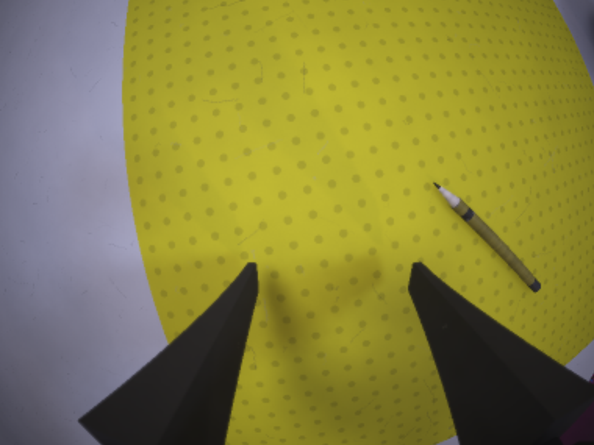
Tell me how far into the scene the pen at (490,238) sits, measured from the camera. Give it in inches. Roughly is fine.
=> Approximately 5 in.
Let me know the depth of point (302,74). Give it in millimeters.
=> Roughly 129 mm.
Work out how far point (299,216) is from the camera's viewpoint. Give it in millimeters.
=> It's about 132 mm away.
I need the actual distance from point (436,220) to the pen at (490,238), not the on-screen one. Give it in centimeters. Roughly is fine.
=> Best guess: 3 cm.
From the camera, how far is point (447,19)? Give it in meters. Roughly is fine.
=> Somewhere near 0.13 m.
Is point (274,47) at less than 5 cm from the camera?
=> No
